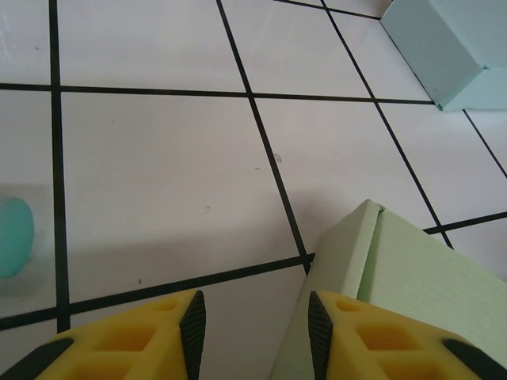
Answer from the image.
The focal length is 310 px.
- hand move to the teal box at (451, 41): right 15 cm; up 7 cm; forward 19 cm
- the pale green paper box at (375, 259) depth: 11 cm
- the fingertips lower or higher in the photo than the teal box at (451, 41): lower
